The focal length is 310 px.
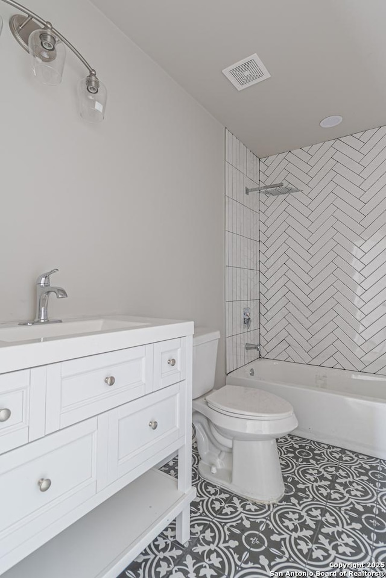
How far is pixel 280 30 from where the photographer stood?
1.64 metres

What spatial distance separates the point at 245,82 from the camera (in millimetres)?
2041

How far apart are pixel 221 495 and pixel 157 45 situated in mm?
2450

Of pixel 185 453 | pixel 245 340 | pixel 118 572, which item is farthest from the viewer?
pixel 245 340

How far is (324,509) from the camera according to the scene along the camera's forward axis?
1.48 metres

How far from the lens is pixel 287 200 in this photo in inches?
120

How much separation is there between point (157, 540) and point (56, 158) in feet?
5.36

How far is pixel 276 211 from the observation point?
3127 mm

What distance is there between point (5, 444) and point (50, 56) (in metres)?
1.26

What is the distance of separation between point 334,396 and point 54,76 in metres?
2.28

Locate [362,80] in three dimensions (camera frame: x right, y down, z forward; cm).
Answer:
(111, -136, 203)

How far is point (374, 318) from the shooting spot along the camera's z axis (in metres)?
2.61

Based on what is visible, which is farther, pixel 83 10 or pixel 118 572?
pixel 83 10

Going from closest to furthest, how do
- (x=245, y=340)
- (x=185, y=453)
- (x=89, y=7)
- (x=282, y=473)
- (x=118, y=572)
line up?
(x=118, y=572)
(x=185, y=453)
(x=89, y=7)
(x=282, y=473)
(x=245, y=340)

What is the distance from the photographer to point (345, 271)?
2742 mm

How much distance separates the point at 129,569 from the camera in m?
1.14

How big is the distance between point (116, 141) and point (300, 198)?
199cm

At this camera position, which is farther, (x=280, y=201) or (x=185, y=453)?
(x=280, y=201)

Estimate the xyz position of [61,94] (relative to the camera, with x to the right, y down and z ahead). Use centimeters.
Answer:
(-56, -83, 133)

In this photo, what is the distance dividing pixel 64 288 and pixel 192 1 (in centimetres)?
148

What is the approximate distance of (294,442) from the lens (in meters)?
2.14

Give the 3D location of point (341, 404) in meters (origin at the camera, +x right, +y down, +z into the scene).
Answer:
(0.98, 0.76, 2.04)

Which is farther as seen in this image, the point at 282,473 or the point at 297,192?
the point at 297,192
